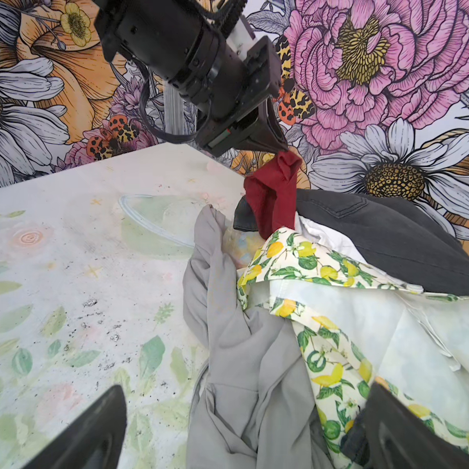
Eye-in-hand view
Select one: which is closer to the gripper's fingertips, the light grey garment at x=254, y=414 or the dark charcoal garment at x=397, y=238?
[a] the dark charcoal garment
[b] the light grey garment
=> [b] the light grey garment
moving the gripper 0.06 meters forward: do the fingertips end up past the lemon-print cloth at x=428, y=342?
[a] Yes
[b] No
=> [b] No
From the gripper, is the lemon-print cloth at x=428, y=342 toward the left or right edge of the image?
[a] right
[b] left
=> [a] right
Up or down: where is the light grey garment at x=254, y=414 in the image relative to the lemon-print cloth at x=428, y=342?
[a] up
[b] down
=> [b] down
